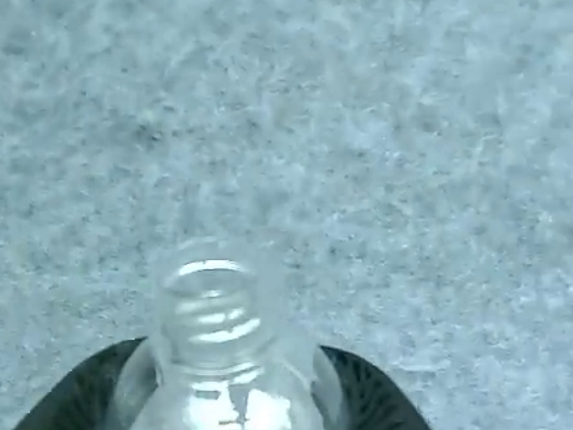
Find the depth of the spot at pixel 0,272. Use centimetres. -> 16.4 cm
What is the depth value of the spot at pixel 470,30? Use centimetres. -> 17.2 cm
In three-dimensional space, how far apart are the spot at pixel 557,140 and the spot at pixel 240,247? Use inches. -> 3.9 in
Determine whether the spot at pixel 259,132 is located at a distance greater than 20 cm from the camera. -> no
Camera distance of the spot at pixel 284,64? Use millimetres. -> 166 mm
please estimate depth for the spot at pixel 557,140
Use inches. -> 7.1 in
